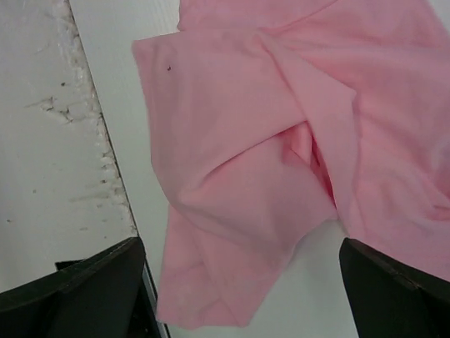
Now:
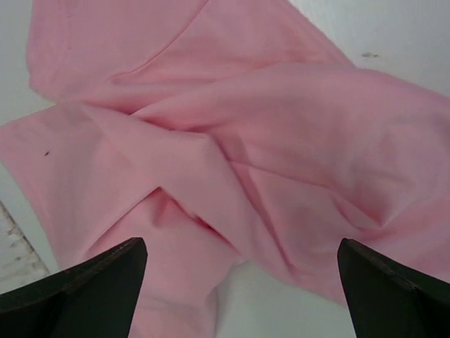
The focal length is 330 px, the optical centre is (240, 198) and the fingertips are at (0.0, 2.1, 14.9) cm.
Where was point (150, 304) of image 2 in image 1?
[235, 237]
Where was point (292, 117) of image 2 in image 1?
[407, 93]
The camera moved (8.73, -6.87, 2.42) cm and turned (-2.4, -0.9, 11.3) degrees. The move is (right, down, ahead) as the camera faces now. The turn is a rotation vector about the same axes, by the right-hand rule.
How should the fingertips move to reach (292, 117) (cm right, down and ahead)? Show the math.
In image 1: (407, 93)
Lens distortion: small
Corrected for the turn = (407, 93) rotated by (2.4, 0.9, -11.3) degrees = (391, 45)
Disparity in x = 391 − 292 = 99 px
Pixels from centre = 391 − 240 = 151 px
Depth = (focal length × move right − pixels from centre × move ahead) / disparity = (330 × 8.73 − 151 × 2.42) / 99 = (2880.9 − 365.42) / 99 = 2515.48 / 99 = 25.4 cm
Right of the camera = (x − centre x) × depth / focal length = (292 − 240) × 25.4 / 330 = 4.0 cm
Down from the camera = (y − centre y) × depth / focal length = (117 − 198) × 25.4 / 330 = -6.2 cm
From the fingertips = (right, down, depth) − fingertips = (4.0, -6.2, 25.4) − (0.0, 2.1, 14.9) = (4.0, -8.3, 10.5) cm
Would the fingertips close on that exact spot? no
